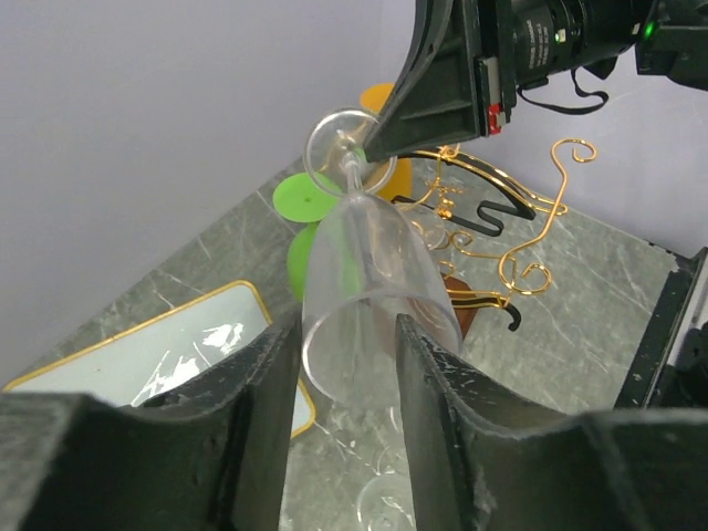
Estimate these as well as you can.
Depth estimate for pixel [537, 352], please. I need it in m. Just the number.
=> 0.64
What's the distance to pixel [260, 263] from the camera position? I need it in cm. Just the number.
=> 75
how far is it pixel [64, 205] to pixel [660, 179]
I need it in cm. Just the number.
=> 92
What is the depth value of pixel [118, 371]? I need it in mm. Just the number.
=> 500
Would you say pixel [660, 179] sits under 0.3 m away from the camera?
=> No
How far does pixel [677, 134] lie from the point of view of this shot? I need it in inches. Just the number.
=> 26
